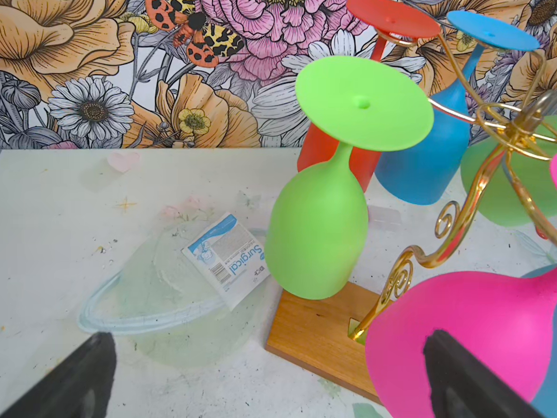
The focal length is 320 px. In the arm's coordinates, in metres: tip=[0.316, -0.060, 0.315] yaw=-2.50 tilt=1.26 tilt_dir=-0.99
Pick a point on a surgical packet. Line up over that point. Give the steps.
Surgical packet: at (227, 260)
Going straight down, the gripper lands: below the picture
Error right in the picture ≈ -0.009 m
Error up in the picture ≈ 0.209 m
Picture right, in the arm's axes = (cos(yaw), sin(yaw)) = (cos(-2.50), sin(-2.50)) = (-0.801, -0.598)
Picture up, in the arm's axes = (-sin(yaw), cos(yaw)) = (0.598, -0.801)
Move = error right × picture right + error up × picture up = -0.009 × (-0.801, -0.598) + 0.209 × (0.598, -0.801) = (0.132, -0.162) m
Goal = tip + move = (0.316, -0.060) + (0.132, -0.162) = (0.448, -0.222) m
Length of the move = √(0.132² + (-0.162)²) = 0.209 m
Lined up already (within 0.02 m)? 0.209 ≥ 0.02, so no
